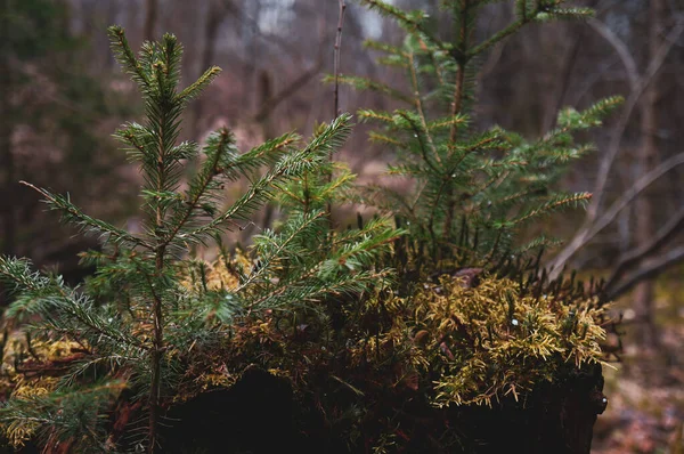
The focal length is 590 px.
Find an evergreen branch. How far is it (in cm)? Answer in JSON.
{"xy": [88, 220], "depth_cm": 41.9}
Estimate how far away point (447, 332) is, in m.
0.549
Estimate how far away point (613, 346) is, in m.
0.623
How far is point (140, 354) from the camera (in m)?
0.471
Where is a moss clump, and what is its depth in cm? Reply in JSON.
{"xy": [502, 338], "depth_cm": 53.4}
